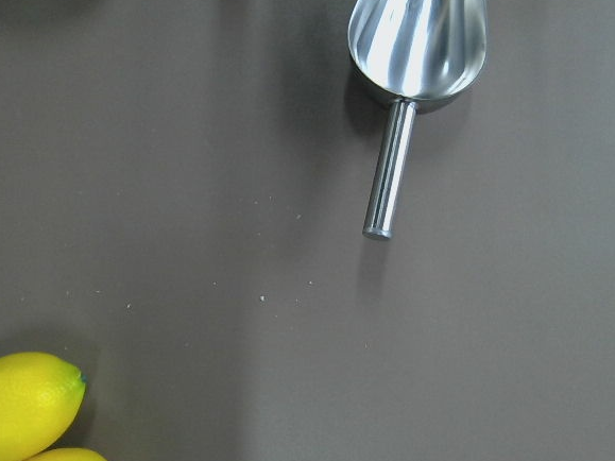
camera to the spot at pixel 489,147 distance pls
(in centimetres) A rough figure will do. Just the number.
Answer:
37
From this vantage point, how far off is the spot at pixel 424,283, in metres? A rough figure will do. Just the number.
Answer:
0.36
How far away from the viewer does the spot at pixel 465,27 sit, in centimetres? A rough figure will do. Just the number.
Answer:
35
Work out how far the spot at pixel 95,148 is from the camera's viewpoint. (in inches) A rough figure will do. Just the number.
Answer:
15
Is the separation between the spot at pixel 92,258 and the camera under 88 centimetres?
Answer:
yes
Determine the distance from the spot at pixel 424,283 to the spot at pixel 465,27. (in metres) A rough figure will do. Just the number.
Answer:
0.19
